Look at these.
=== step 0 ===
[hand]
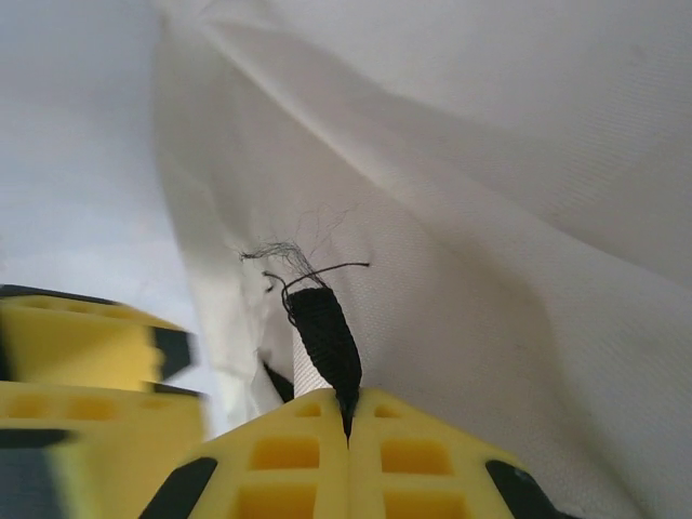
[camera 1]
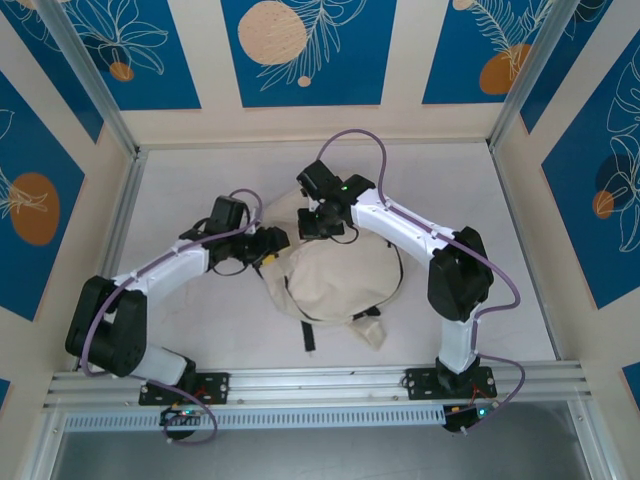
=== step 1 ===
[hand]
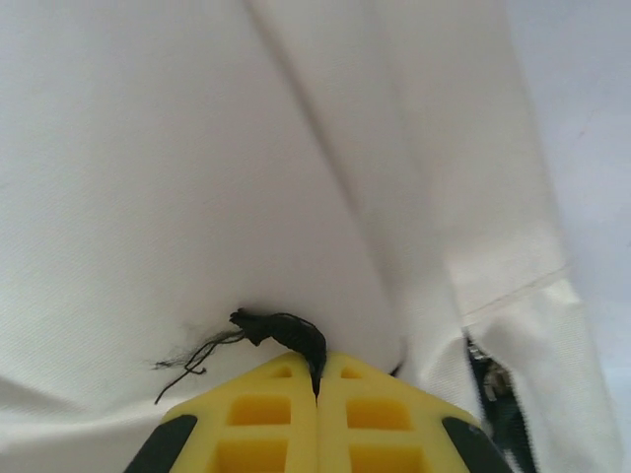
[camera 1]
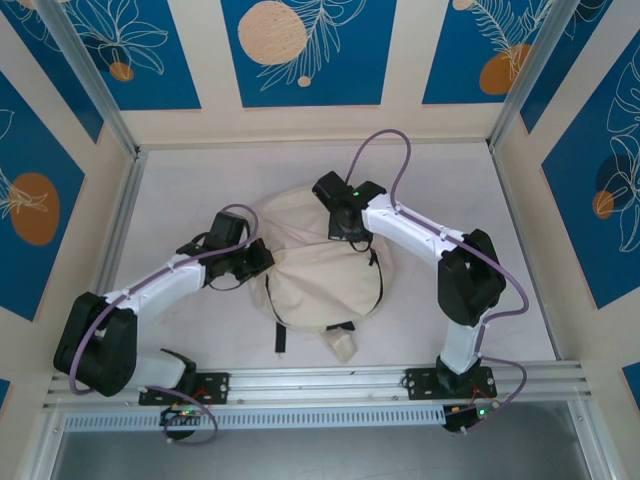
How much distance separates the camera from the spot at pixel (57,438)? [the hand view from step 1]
Around 12.9 cm.
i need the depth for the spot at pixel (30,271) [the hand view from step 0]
Around 31.2 cm.
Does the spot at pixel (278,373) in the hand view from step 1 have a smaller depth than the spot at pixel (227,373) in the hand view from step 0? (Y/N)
Y.
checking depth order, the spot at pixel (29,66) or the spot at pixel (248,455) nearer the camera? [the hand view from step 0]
The spot at pixel (248,455).
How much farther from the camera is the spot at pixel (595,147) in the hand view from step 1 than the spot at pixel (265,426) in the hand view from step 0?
11.9 cm.
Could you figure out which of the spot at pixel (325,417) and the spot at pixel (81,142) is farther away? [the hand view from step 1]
The spot at pixel (81,142).
